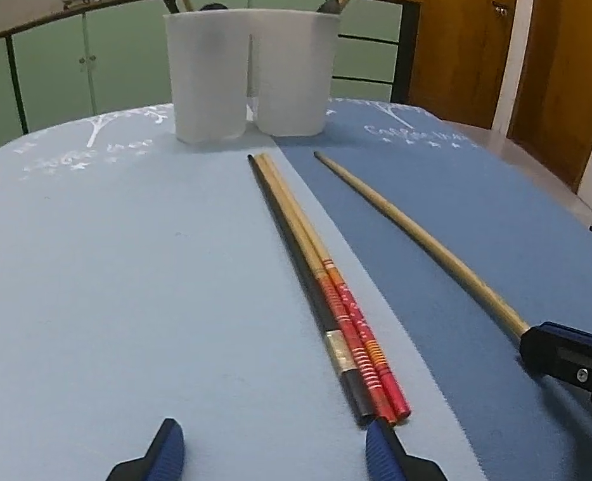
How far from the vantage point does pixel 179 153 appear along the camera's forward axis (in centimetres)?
31.8

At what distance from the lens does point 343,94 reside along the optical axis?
1.959 metres

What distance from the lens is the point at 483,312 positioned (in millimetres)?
176

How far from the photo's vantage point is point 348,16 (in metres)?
1.712

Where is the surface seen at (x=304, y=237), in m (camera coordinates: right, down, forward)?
(0.005, -0.002, 0.208)

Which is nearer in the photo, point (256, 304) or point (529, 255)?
point (256, 304)

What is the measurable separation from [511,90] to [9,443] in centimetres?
307.6

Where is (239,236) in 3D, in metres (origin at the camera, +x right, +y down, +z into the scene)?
(-0.031, -0.002, 0.214)

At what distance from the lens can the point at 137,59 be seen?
1.739 meters

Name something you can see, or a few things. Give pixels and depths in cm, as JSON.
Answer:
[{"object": "light blue cloth", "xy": [54, 305], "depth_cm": 16.1}]

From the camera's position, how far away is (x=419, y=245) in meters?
0.221

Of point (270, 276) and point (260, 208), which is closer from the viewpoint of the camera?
point (270, 276)

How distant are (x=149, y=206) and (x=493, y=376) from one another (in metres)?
0.219

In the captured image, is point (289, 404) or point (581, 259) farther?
point (581, 259)

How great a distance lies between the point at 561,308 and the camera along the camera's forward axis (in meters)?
0.186

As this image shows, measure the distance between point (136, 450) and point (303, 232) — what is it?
0.140 m

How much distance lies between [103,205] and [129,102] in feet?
6.339

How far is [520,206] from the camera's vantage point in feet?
0.956
